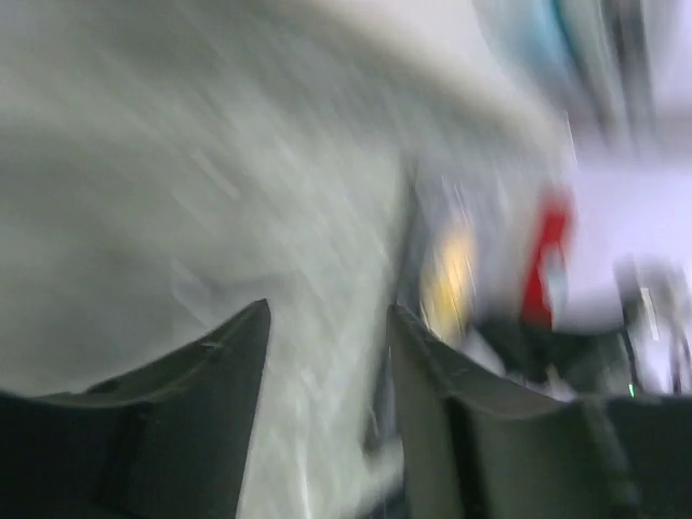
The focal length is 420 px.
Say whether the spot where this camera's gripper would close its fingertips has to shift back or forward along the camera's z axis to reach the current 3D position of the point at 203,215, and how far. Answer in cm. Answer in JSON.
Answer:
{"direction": "forward", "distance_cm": 3.0}

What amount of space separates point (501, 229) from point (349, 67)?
301 mm

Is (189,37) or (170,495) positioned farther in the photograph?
(189,37)

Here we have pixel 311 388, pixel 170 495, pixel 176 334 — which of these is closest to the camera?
pixel 170 495

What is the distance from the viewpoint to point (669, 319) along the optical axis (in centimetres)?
37.2

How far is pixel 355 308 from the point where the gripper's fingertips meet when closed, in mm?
131

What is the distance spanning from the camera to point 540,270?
57.4 cm

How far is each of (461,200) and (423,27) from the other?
0.187 meters

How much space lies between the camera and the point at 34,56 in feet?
0.408

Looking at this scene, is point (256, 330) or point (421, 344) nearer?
point (421, 344)

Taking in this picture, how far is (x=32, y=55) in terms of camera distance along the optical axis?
12.4 centimetres

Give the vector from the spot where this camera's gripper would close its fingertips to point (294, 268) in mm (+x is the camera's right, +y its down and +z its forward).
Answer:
(-21, -14, 79)

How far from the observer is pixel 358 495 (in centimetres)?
33.8

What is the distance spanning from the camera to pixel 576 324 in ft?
1.163

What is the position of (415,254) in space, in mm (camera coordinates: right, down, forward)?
(52, -6, 308)

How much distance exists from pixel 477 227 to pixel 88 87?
311 millimetres

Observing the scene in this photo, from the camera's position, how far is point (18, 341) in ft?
0.447

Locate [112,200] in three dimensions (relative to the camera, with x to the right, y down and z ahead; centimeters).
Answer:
(-8.3, -2.2, 15.0)

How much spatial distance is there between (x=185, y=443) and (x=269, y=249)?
0.471 ft

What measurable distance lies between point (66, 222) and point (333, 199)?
0.135 meters

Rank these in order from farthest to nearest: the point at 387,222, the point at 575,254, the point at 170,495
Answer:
the point at 575,254
the point at 387,222
the point at 170,495

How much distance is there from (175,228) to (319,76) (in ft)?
0.351

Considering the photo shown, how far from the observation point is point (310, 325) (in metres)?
0.249

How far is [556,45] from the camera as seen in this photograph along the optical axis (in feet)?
0.734

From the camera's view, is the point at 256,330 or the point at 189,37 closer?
the point at 256,330

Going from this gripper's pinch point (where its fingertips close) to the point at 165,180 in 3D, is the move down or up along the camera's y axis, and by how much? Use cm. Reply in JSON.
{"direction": "up", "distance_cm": 5.0}

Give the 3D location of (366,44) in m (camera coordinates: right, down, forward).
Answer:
(0.012, -0.121, 0.235)
